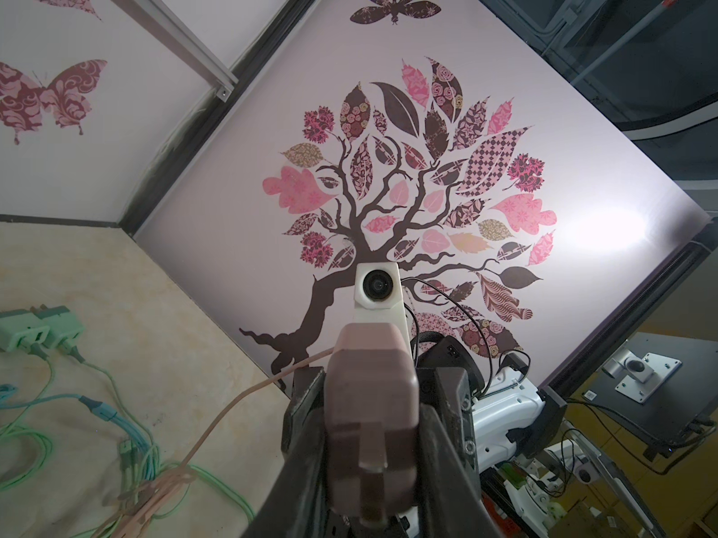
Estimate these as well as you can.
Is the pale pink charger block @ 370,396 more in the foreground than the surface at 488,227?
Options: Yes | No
Yes
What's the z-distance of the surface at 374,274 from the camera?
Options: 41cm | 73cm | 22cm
22cm
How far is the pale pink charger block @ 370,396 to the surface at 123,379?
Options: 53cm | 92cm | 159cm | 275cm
53cm
